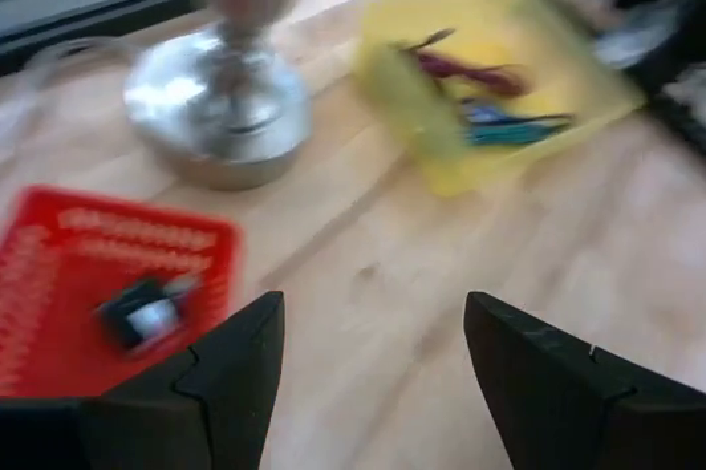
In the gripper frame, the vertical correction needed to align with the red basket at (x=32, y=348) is 0.076 metres down.
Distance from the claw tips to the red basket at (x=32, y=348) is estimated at 0.207 metres.
